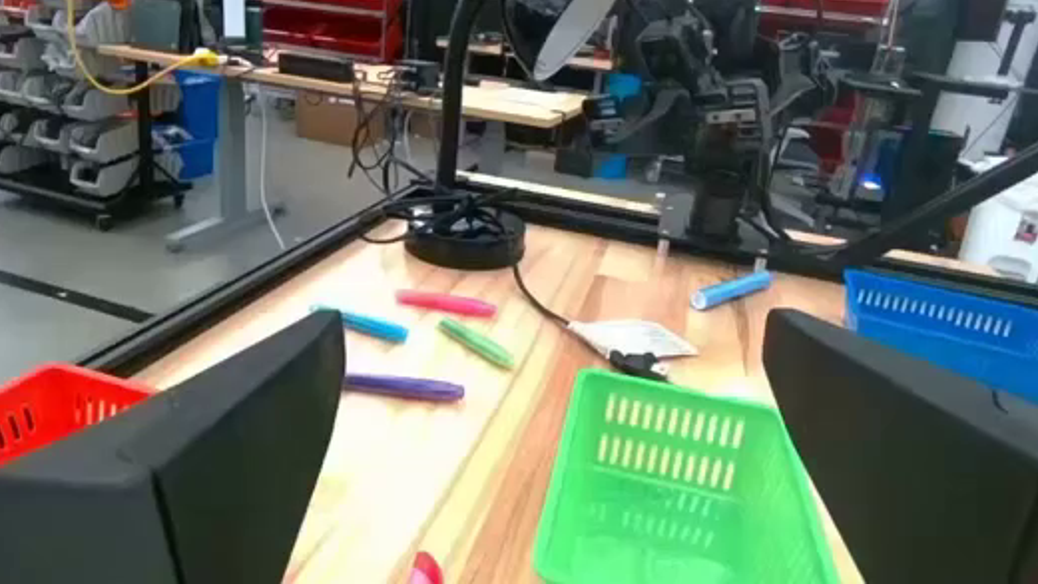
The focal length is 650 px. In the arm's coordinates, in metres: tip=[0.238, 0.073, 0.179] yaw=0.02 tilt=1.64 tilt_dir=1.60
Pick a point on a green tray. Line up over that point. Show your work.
Green tray: at (678, 505)
Where the gripper would land: below the image
Error right in the image: about 0.107 m
Error up in the image: about 0.199 m
Image right, in the arm's axes = (cos(yaw), sin(yaw)) = (cos(0.02), sin(0.02)) = (1.000, 0.020)
Image up, in the arm's axes = (-sin(yaw), cos(yaw)) = (-0.020, 1.000)
Move = error right * image right + error up * image up = 0.107 * (1.000, 0.020) + 0.199 * (-0.020, 1.000) = (0.103, 0.201) m
Goal = tip + move = (0.238, 0.073) + (0.103, 0.201) = (0.341, 0.274) m
Length of the move = sqrt(0.103^2 + 0.201^2) = 0.226 m
Lined up already (within 0.02 m)? 0.226 >= 0.02, so no
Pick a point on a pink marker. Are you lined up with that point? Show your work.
Pink marker: at (465, 305)
Where the gripper would land: below the image
Error right in the image: about -0.026 m
Error up in the image: about 0.407 m
Image right, in the arm's axes = (cos(yaw), sin(yaw)) = (cos(0.02), sin(0.02)) = (1.000, 0.020)
Image up, in the arm's axes = (-sin(yaw), cos(yaw)) = (-0.020, 1.000)
Move = error right * image right + error up * image up = -0.026 * (1.000, 0.020) + 0.407 * (-0.020, 1.000) = (-0.034, 0.406) m
Goal = tip + move = (0.238, 0.073) + (-0.034, 0.406) = (0.204, 0.479) m
Length of the move = sqrt((-0.034)^2 + 0.406^2) = 0.407 m
Lined up (within 0.02 m)? 0.407 >= 0.02, so no
